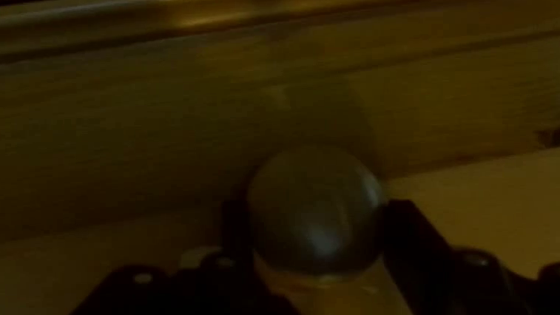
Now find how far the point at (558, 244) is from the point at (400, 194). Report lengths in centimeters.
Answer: Approximately 5.7 cm
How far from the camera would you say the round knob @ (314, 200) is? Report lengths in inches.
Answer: Approximately 6.7 in
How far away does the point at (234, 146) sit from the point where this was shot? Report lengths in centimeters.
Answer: Approximately 19.1 cm
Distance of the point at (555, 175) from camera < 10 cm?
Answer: No
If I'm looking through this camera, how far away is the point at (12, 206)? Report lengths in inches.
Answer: Approximately 6.6 in
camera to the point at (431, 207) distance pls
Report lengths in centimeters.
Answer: Approximately 20.1 cm
